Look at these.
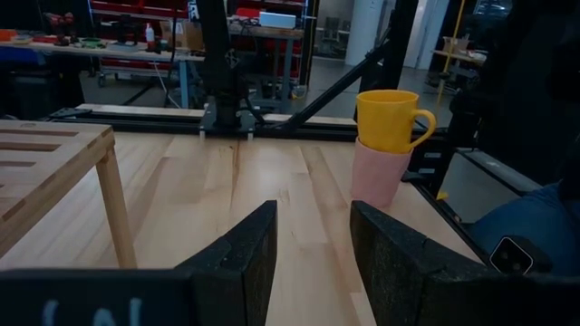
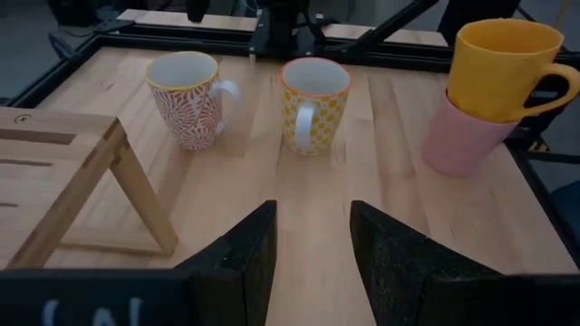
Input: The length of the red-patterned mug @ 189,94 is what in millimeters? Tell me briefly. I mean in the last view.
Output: close to 117 mm
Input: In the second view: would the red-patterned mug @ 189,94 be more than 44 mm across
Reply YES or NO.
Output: YES
